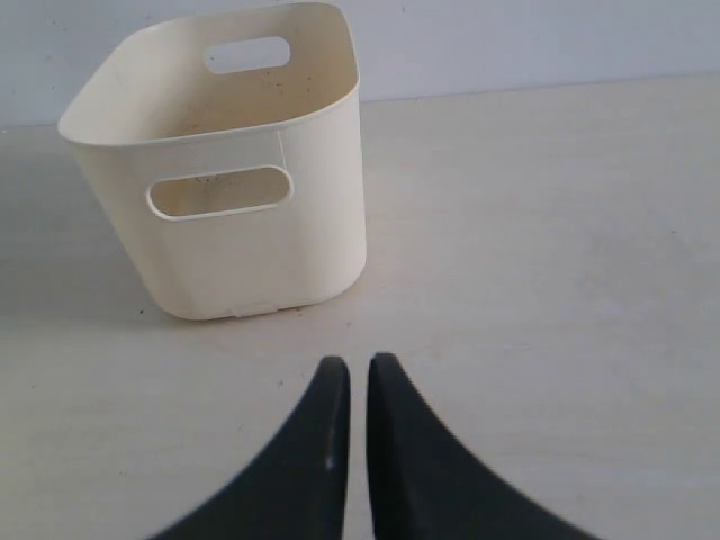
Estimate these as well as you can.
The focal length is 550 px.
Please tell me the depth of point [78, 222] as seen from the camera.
49.1 centimeters

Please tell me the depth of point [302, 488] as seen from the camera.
6.9 centimeters

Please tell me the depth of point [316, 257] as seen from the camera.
35.0 centimeters

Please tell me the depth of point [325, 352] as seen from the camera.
34.4 centimeters

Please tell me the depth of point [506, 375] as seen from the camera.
31.6 centimeters

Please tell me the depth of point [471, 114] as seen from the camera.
59.4 centimeters

